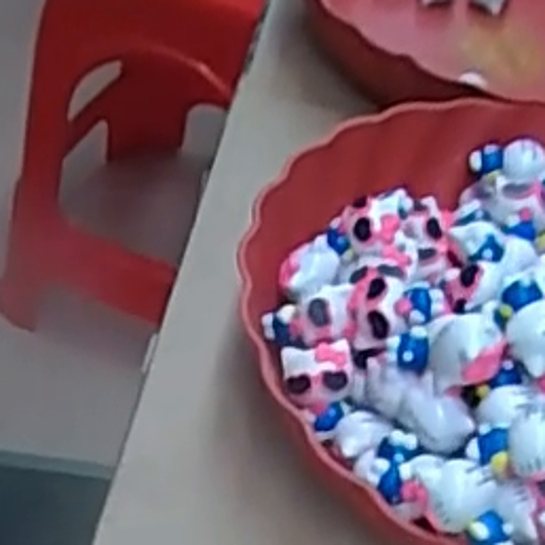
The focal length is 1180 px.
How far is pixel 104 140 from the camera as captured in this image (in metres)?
1.576

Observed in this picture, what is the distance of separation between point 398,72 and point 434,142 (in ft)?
0.158

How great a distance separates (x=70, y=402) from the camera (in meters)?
1.486

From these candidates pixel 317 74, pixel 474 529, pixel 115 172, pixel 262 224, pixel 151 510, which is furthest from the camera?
pixel 115 172

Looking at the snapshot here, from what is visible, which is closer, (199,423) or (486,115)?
(199,423)

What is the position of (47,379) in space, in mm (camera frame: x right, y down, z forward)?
(-281, 133, 1474)

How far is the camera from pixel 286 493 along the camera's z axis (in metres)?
0.427

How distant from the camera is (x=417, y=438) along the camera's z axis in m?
0.393

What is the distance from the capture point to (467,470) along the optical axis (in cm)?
36.2

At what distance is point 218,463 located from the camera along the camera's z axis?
0.426 meters

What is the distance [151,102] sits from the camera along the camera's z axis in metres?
1.521

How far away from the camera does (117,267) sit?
1.417 metres

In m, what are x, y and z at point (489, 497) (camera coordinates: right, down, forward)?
(0.067, 0.069, 0.359)

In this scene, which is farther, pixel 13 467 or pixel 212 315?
pixel 13 467

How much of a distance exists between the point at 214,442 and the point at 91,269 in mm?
998

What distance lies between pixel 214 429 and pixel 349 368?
0.055m

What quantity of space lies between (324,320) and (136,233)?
1.305 metres

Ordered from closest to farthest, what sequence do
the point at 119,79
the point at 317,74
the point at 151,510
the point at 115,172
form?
1. the point at 151,510
2. the point at 317,74
3. the point at 119,79
4. the point at 115,172

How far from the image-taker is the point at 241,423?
1.444ft

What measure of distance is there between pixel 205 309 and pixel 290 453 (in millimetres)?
75

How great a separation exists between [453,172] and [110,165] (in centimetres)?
113.8

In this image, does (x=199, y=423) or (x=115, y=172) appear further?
(x=115, y=172)

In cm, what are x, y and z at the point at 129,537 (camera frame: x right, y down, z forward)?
(-4.9, 9.0, 39.8)
